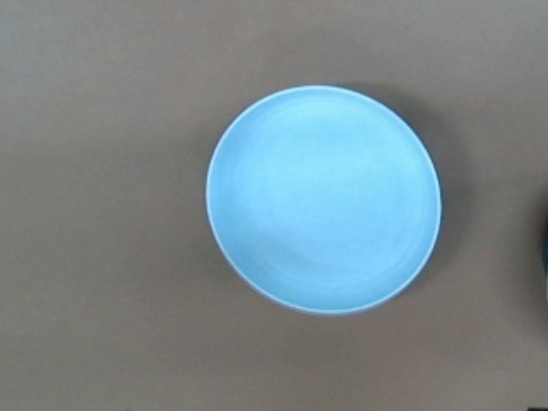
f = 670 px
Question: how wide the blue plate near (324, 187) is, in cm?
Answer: 19.8 cm.

